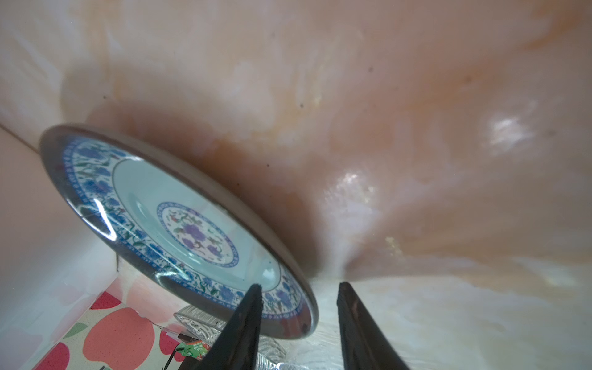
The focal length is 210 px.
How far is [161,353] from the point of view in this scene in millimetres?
690

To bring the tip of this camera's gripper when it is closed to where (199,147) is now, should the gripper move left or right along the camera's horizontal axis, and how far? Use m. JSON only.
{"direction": "left", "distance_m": 0.037}

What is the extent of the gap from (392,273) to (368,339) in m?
0.026

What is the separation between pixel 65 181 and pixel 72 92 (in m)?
0.045

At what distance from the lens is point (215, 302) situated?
157 mm

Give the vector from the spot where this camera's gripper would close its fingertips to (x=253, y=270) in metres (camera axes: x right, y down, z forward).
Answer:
(-0.026, -0.001, 0.027)

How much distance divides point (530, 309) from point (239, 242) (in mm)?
114

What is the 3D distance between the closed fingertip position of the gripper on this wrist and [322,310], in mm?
42

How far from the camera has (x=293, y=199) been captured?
0.255ft

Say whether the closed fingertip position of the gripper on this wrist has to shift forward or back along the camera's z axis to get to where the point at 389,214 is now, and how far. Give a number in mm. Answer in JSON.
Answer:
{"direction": "back", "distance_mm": 29}

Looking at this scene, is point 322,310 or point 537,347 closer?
point 537,347

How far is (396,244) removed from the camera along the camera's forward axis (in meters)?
0.073

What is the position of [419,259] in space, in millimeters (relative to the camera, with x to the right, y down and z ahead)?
(44, 26, 73)

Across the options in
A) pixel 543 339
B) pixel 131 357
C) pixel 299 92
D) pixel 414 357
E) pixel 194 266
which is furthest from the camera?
pixel 131 357

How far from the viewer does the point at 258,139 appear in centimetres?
6.7

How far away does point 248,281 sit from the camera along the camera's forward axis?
5.30 inches

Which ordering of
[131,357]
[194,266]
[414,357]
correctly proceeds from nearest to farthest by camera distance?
1. [414,357]
2. [194,266]
3. [131,357]

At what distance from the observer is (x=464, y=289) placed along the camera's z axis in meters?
0.074

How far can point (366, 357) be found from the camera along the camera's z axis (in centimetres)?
6.5

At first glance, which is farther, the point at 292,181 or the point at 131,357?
the point at 131,357

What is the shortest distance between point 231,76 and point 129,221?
4.89 inches

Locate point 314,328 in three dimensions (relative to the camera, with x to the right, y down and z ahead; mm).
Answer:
(9, 67, 101)

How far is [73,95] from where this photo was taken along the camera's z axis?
87 mm

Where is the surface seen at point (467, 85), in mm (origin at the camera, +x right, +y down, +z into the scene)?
(34, -17, 41)

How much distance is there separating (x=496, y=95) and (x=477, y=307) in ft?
0.249

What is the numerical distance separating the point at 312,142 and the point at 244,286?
4.69 inches
